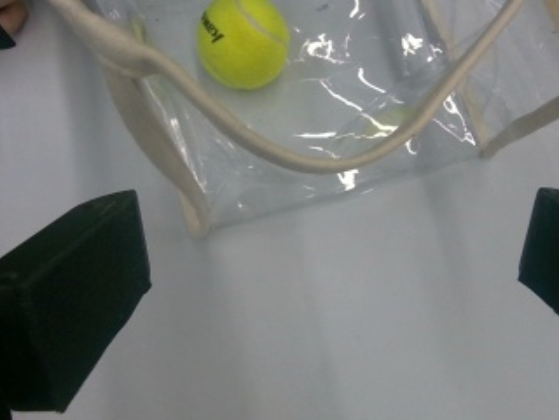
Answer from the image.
Along the camera's viewing axis, pixel (538,77) is 0.310 m out.
From the lens, pixel (212,30) is about 0.261 m away.
Subtracting the depth of pixel (152,142) from that of pixel (324,319) gives 0.151 m.
The image puts pixel (168,242) at a depth of 0.297 m.
Looking through the camera, pixel (486,189) is about 0.295 m away.
The vector from pixel (212,30) to pixel (152,142) has a length of 0.164 m.
